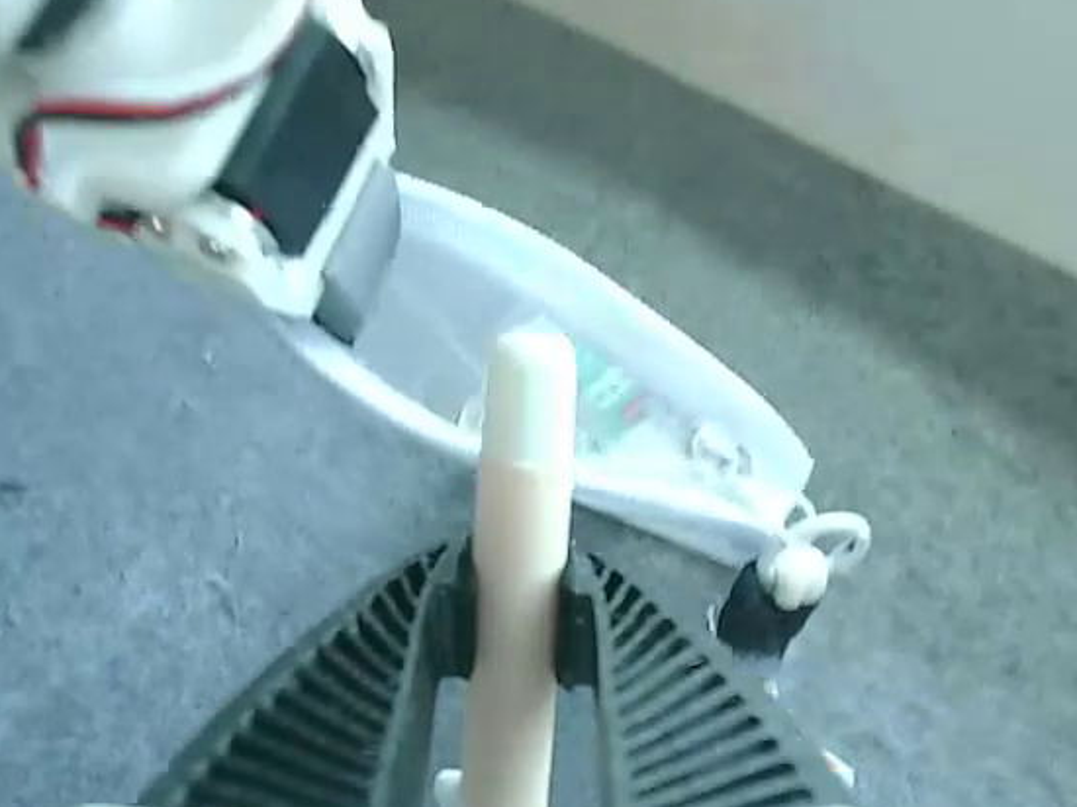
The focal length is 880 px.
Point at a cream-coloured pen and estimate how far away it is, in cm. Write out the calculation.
Location: (515, 492)
Edge pixels: (477, 594), (557, 599)
Size in pixels = √((557 − 477)² + (599 − 594)²) = 80 px
Physical size ≈ 1.1 cm
Distance = focal length × physical size / size in pixels = 880 × 1.1 / 80 = 12.1 cm
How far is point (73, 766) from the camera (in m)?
0.30
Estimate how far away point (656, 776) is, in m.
0.08
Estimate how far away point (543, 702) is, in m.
0.13
